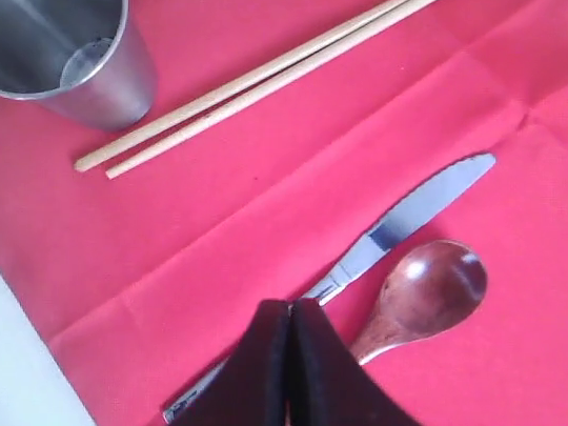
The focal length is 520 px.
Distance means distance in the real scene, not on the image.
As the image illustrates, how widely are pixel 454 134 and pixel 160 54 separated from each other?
16.8 cm

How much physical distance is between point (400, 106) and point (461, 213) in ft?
0.212

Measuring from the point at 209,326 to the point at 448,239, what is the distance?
0.423 ft

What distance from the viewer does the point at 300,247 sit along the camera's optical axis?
26.9cm

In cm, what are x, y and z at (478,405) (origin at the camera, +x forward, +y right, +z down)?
(25.3, 9.3, 9.2)

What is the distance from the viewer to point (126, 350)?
0.871 feet

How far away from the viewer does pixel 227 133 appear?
282 mm

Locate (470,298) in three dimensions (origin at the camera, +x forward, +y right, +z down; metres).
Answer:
(0.253, 0.090, 0.041)

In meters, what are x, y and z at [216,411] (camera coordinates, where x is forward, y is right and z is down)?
(0.074, -0.009, 0.028)

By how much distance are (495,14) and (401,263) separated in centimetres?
14.8

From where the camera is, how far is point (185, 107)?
0.281 m

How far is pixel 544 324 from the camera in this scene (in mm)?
256

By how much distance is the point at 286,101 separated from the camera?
28.2 centimetres

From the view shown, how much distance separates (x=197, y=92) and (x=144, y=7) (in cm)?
6.0

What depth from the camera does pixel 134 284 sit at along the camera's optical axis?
0.271 meters

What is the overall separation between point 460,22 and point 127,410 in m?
0.266

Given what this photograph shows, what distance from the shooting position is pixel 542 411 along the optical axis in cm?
25.1

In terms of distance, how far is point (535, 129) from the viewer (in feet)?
0.884
